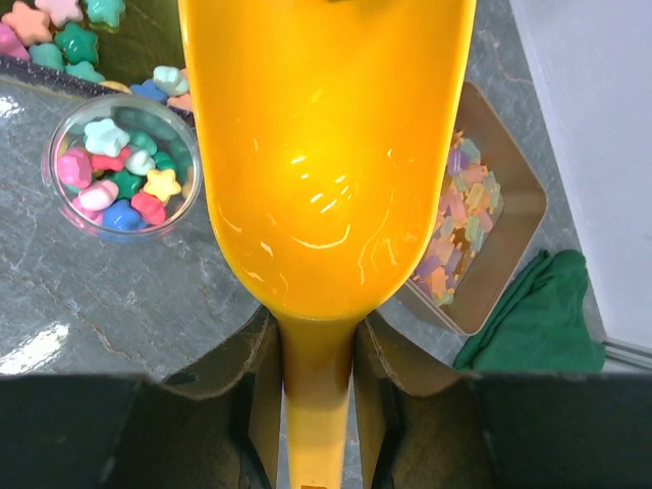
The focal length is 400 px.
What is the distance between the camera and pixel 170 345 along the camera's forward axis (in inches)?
12.18

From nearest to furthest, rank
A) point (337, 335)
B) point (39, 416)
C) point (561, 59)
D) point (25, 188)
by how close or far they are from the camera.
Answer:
1. point (39, 416)
2. point (337, 335)
3. point (25, 188)
4. point (561, 59)

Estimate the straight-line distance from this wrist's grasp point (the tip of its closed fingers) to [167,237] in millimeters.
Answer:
194

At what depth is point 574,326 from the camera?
53.8 centimetres

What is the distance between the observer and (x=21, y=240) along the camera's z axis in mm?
258

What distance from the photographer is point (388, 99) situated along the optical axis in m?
0.088

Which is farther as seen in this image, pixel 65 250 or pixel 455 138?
pixel 455 138

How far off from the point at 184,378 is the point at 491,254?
1.407 feet

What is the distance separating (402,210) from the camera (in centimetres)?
9.8

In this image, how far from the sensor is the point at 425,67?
84 millimetres

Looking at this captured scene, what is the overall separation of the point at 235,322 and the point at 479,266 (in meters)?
0.276

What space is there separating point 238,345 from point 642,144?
540 millimetres

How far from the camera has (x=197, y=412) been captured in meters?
0.043

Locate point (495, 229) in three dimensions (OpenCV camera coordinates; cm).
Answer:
(20.0, -1.8, 46.3)

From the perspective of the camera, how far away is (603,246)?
55.7cm

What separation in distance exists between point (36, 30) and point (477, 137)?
14.92 inches

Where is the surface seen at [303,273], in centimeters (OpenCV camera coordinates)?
(-0.6, 0.7, 10.5)

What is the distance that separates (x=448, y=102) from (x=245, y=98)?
0.045 m

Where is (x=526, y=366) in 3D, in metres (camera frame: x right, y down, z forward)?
(0.255, 0.152, 0.498)

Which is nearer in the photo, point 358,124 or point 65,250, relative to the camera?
point 358,124

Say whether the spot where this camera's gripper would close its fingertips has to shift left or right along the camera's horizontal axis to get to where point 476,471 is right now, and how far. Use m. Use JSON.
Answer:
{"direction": "right", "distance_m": 0.017}

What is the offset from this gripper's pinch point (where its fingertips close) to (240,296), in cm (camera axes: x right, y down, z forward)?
(-6.8, 2.2, 18.4)

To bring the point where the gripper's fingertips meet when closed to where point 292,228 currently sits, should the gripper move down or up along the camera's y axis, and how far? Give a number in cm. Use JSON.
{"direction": "up", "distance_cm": 2.5}

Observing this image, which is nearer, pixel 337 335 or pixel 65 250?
pixel 337 335

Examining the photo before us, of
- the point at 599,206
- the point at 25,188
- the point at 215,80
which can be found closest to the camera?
the point at 215,80

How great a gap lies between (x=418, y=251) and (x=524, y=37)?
0.492 m

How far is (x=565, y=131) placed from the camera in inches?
19.87
